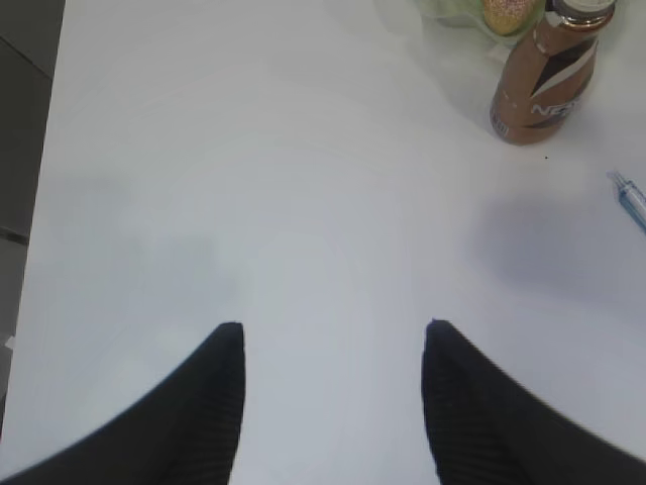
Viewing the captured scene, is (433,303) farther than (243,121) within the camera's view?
No

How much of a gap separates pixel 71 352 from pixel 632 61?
52.5cm

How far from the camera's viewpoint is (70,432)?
1.289 feet

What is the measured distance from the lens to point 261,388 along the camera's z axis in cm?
38.2

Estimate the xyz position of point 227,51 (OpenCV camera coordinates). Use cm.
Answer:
(-9.2, -16.8, 47.9)

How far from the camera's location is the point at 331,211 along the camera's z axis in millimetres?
416

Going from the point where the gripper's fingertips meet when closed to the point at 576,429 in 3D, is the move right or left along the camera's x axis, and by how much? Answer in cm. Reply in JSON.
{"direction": "right", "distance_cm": 3.6}

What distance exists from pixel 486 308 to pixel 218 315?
21.0cm

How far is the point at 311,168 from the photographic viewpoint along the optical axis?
0.430 m

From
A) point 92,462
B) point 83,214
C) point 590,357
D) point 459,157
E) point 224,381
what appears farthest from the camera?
point 83,214

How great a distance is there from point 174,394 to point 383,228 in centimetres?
33.0

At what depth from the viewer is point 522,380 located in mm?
359

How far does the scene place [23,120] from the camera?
3.495ft

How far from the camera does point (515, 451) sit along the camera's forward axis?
6.9cm

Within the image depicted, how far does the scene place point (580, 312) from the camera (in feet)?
1.204

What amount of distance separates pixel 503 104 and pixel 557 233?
10.8 cm

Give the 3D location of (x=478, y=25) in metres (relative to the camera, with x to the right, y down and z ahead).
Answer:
(0.137, -0.177, 0.442)

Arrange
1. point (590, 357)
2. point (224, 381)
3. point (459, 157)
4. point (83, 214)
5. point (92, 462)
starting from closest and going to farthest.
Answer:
point (92, 462), point (224, 381), point (590, 357), point (459, 157), point (83, 214)

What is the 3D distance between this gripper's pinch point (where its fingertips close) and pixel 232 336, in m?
0.027

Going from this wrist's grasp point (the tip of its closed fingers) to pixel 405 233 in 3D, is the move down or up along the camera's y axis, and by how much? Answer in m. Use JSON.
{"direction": "up", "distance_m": 0.026}

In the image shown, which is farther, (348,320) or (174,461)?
(348,320)

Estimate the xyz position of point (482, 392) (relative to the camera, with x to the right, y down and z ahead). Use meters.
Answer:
(0.027, 0.029, 0.086)

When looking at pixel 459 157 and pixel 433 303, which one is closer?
pixel 433 303

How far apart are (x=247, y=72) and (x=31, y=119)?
844 millimetres

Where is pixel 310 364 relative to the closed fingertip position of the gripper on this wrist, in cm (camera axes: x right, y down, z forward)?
(-1.3, 7.4, 26.2)

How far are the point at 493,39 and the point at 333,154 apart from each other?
170 mm

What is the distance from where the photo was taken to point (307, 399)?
37.5 centimetres
